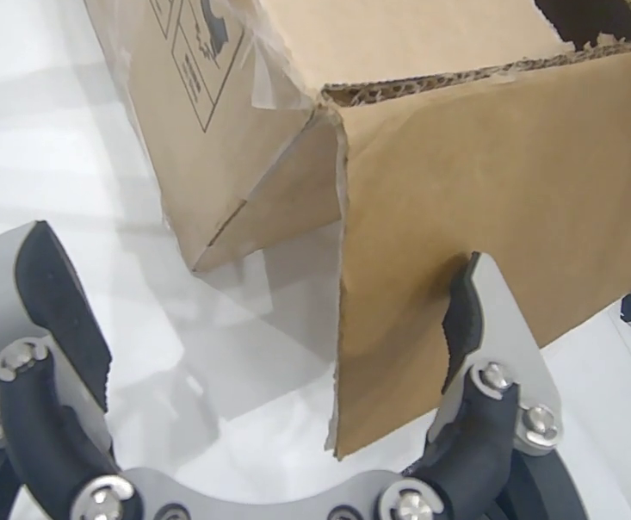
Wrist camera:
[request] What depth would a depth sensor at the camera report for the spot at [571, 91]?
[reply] About 13 centimetres
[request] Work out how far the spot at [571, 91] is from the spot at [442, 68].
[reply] About 5 centimetres
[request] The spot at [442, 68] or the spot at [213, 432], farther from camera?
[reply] The spot at [213, 432]
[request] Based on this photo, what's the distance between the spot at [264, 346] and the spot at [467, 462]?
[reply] About 17 centimetres
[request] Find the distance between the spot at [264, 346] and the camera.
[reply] About 23 centimetres
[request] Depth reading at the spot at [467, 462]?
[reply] About 7 centimetres
